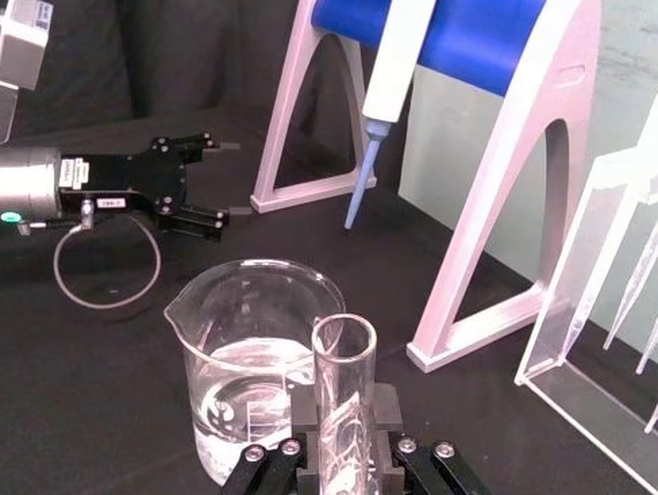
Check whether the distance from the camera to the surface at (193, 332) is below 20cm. no
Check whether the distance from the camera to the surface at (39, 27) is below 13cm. no
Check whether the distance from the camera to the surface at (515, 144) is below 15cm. no
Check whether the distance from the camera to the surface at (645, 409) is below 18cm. no
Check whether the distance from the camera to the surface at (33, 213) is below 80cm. yes
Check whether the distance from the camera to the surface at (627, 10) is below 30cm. no
